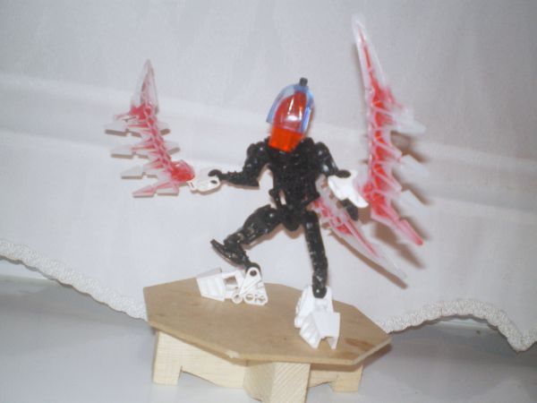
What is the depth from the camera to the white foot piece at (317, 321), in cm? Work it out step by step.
Edge pixels: (311, 287), (311, 347)
Physical size across the view ≈ 3.6 cm
Apparent size = 347 − 287 = 60 px
Focal length ≈ 590 px
Depth = focal length × physical size ÷ apparent size = 590 × 3.6 ÷ 60 = 35.4 cm
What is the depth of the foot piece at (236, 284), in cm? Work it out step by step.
Edge pixels: (199, 292), (264, 285)
Physical size across the view ≈ 4.3 cm
Apparent size = √((264 − 199)² + (292 − 285)²) = 65 px
Depth = focal length × physical size ÷ apparent size = 590 × 4.3 ÷ 65 = 39.0 cm
